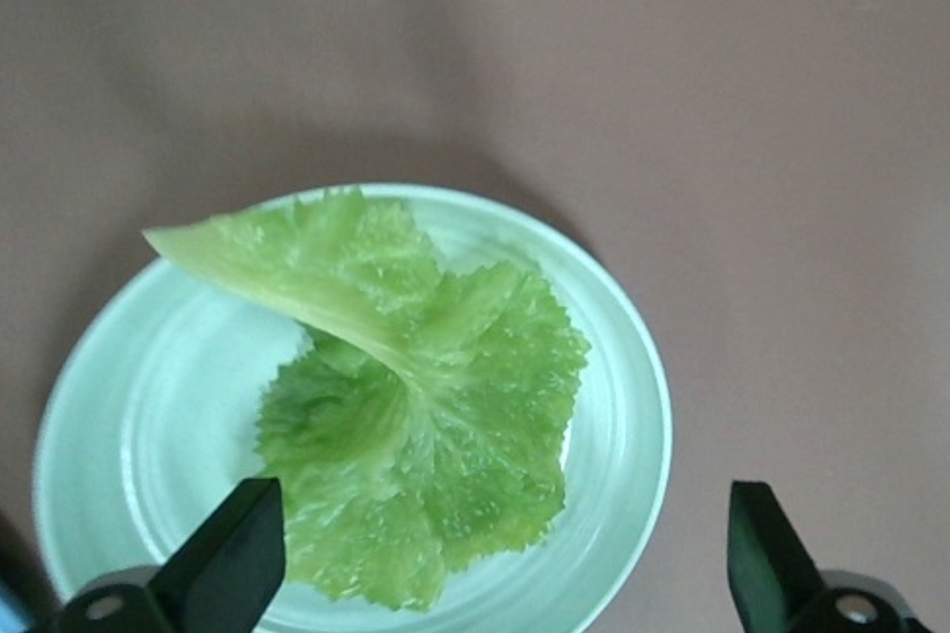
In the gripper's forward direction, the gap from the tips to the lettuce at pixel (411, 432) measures 73 millimetres.
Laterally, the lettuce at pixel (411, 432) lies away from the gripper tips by 34 millimetres to the left.
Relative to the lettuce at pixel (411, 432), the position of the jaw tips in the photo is lower.
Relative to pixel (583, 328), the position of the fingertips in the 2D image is lower.
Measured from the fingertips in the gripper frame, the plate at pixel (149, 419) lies 114 millimetres to the left, 0 millimetres up and 67 millimetres forward.
